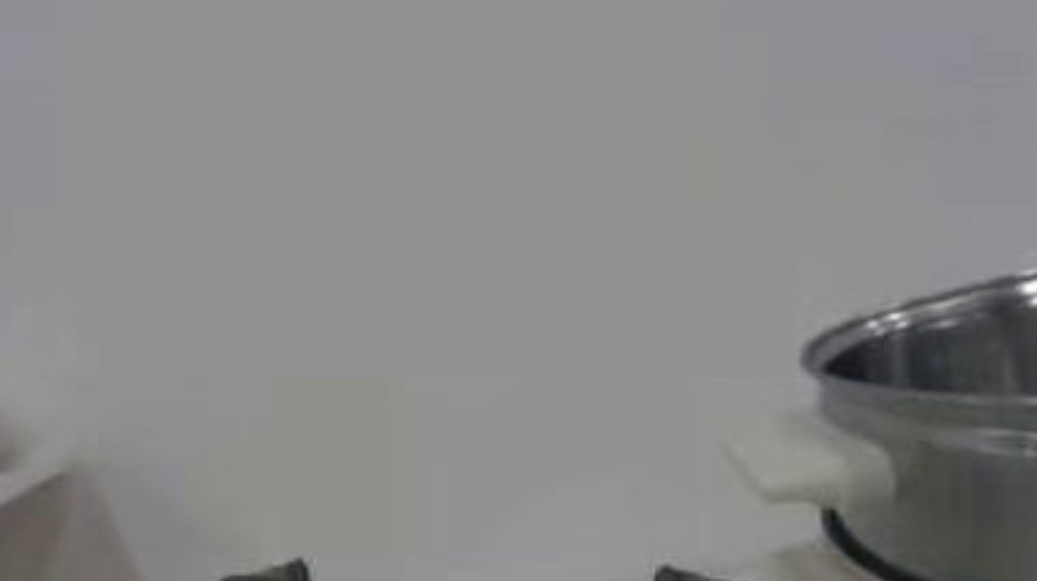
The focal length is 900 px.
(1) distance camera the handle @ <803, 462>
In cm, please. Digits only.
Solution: 33.0
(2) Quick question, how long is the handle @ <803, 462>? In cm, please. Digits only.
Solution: 6.6
